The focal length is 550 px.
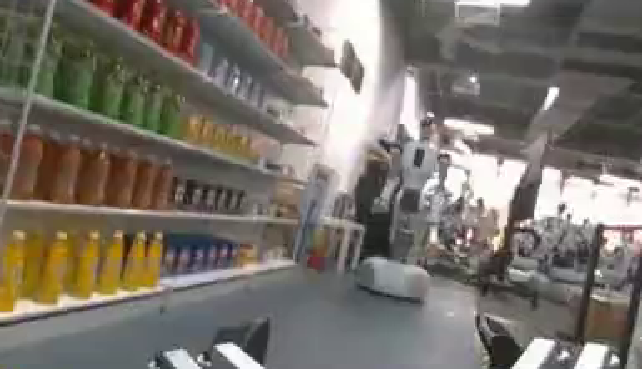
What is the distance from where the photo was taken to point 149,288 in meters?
2.495

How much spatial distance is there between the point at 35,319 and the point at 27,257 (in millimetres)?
207

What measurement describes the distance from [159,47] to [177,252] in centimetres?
120.1

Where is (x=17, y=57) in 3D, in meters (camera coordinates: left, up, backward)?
(0.935, 0.389, -1.764)

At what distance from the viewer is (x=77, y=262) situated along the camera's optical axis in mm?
2071

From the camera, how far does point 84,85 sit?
6.429 feet

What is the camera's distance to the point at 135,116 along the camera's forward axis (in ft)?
7.377

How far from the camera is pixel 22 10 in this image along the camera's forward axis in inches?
70.34

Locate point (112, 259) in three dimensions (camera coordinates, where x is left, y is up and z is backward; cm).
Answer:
(83.0, -30.1, -224.6)

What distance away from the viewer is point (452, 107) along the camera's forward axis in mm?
6538

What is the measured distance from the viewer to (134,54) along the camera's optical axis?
226.4cm

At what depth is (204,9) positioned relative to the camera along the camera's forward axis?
97.37 inches

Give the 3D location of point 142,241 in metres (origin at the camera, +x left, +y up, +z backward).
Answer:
(0.759, -0.244, -2.399)

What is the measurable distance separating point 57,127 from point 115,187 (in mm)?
339

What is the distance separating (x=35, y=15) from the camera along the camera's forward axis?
1.780 m
